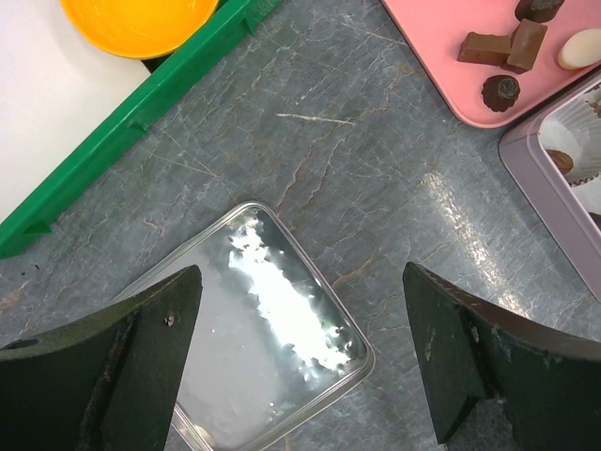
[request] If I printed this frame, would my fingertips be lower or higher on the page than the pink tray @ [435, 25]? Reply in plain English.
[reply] The fingertips are lower in the frame.
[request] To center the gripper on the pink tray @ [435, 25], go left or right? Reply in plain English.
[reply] Right, no doubt.
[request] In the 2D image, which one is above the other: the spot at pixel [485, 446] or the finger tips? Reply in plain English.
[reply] In the 2D image, the finger tips are above the spot at pixel [485, 446].
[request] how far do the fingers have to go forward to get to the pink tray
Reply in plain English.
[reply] The pink tray is 9.5in ahead.
